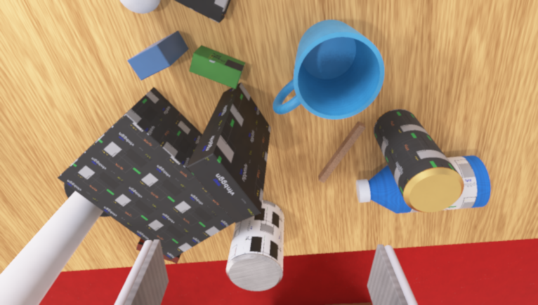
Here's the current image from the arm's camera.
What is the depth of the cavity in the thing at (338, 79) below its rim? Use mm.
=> 89 mm
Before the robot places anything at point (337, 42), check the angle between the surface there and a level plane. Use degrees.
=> 0°
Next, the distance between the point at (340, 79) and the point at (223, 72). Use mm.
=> 134 mm
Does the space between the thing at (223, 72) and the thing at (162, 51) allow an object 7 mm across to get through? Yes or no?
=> Yes
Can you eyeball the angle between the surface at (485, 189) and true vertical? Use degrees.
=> 68°
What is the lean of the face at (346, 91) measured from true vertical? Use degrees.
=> 4°
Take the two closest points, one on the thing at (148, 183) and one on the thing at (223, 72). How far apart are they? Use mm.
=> 65 mm
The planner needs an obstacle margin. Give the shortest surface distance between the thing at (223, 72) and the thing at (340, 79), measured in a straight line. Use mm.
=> 44 mm
